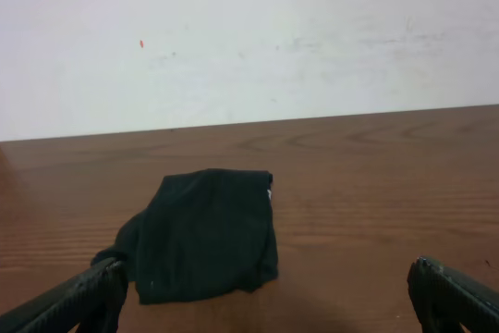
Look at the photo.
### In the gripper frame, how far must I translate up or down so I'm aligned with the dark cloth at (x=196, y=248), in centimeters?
down by 13.9

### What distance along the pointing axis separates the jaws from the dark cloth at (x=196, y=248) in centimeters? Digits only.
16.9

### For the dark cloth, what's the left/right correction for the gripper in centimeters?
left by 7.5

